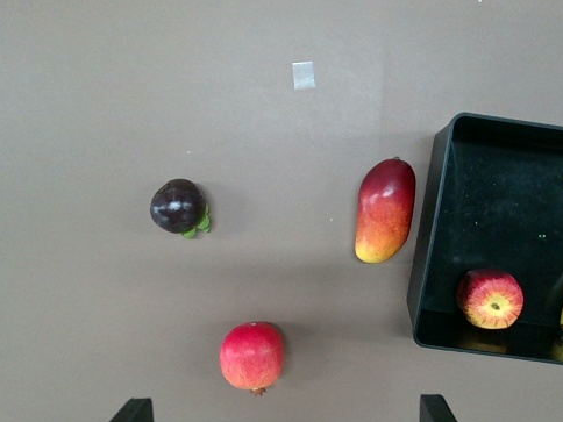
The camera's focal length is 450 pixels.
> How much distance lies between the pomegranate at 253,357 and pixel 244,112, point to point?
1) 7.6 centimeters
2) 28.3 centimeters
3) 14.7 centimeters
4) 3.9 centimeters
2)
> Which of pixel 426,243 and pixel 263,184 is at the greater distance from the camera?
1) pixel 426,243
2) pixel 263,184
2)
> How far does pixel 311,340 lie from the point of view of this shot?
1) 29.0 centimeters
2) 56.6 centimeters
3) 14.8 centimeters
2)
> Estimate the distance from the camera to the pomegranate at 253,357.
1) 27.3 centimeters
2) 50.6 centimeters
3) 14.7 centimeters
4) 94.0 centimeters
2)
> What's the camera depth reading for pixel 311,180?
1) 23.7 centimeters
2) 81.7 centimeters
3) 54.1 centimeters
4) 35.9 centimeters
3)
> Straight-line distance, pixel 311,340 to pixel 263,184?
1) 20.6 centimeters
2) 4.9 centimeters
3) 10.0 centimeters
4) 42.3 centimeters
1)
